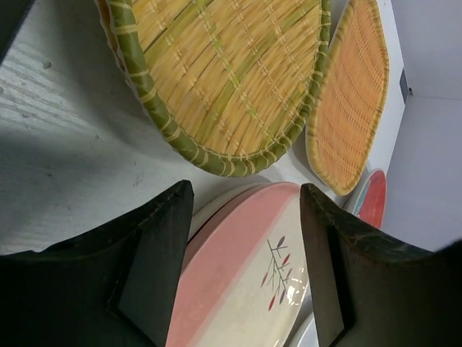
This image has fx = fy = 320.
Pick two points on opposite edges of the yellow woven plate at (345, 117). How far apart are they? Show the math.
Real size ≈ 20.3 cm
Edges: (326, 184), (377, 5)
Size in pixels = √((377 − 326)² + (184 − 5)²) = 186 px
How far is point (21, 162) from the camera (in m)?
0.12
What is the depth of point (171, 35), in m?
0.14
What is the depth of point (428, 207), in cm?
69.4
